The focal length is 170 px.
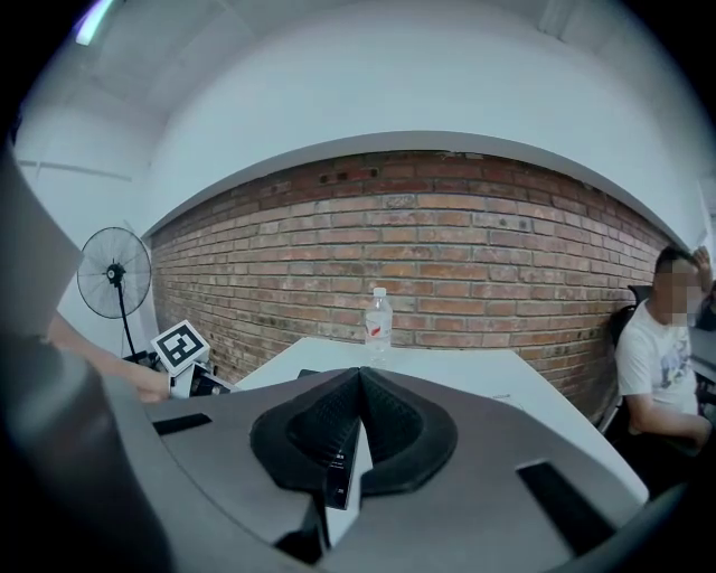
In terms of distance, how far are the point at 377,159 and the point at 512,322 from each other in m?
0.769

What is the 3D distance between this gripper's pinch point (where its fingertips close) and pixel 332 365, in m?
0.414

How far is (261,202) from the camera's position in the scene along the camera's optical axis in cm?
67.5

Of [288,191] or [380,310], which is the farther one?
[288,191]

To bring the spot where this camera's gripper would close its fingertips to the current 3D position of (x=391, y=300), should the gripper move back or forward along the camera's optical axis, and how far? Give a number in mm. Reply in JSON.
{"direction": "forward", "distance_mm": 467}

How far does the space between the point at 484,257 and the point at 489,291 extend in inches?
4.50

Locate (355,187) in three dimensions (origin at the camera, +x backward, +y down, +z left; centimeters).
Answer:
(-56.8, -35.8, 1.2)

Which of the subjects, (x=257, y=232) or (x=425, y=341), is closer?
(x=425, y=341)

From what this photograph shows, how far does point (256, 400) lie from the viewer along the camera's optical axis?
0.060m

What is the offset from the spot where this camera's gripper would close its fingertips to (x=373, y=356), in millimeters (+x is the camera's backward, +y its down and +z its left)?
(-336, 142, -47)

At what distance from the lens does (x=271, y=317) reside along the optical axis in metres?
0.708

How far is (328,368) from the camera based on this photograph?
1.482 ft

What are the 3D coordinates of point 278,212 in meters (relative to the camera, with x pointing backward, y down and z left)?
(-0.655, -0.316, 0.347)

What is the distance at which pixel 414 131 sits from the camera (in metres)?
0.372

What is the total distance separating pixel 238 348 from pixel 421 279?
98.5 centimetres

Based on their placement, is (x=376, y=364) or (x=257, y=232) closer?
(x=376, y=364)

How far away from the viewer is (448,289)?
20.60 inches

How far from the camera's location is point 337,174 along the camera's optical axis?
0.578 meters

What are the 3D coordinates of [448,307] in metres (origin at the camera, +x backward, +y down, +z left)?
(-0.527, 0.074, -0.301)

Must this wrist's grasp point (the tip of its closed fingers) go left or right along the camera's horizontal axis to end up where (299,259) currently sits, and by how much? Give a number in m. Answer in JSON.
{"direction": "left", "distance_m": 0.229}

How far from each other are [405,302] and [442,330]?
0.536 ft

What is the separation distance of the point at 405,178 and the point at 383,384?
630 millimetres

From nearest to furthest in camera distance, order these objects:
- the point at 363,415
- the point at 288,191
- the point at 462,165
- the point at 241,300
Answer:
the point at 363,415, the point at 462,165, the point at 288,191, the point at 241,300

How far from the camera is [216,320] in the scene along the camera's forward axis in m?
0.829

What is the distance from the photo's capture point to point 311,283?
2.104 ft

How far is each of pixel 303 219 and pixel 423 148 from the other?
0.505m

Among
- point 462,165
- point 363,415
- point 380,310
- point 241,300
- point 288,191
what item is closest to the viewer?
point 363,415
